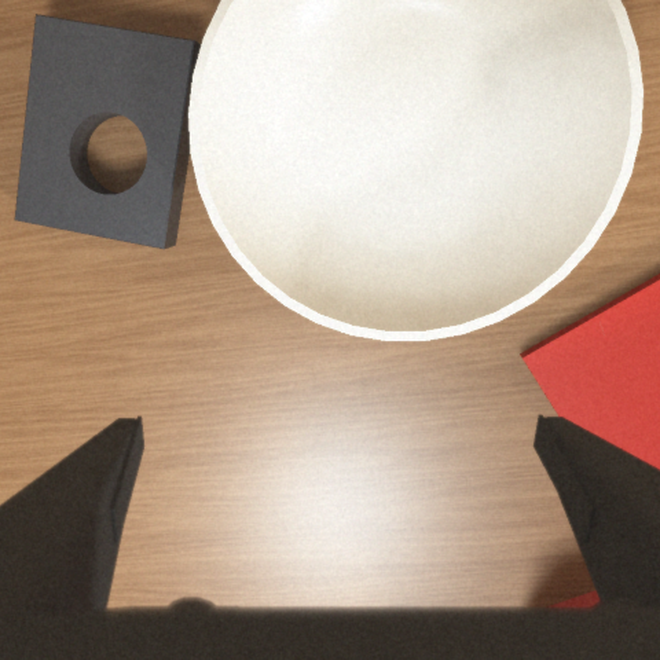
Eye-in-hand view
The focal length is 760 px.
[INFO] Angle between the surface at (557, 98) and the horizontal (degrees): 38
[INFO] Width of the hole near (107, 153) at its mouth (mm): 27
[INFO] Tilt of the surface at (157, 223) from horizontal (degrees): 0
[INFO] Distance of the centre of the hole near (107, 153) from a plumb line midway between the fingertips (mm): 96
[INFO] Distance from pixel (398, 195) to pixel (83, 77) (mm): 110
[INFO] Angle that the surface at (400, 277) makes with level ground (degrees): 40
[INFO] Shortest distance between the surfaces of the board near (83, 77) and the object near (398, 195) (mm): 12
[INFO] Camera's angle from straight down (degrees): 12
